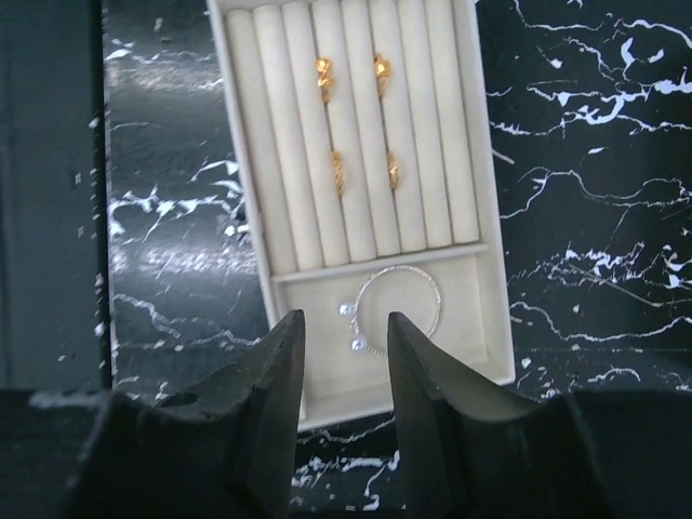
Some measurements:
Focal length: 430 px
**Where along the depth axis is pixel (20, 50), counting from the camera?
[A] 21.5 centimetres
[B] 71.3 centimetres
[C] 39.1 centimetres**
[A] 21.5 centimetres

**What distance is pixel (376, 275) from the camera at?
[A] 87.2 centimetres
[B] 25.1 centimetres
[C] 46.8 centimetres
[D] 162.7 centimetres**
[B] 25.1 centimetres

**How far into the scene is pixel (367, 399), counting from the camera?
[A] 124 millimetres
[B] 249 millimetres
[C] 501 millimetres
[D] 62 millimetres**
[B] 249 millimetres

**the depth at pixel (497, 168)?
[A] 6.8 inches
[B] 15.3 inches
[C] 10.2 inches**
[C] 10.2 inches

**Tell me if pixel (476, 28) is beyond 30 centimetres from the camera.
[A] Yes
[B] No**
[B] No

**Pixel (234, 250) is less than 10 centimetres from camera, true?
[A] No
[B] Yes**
[A] No

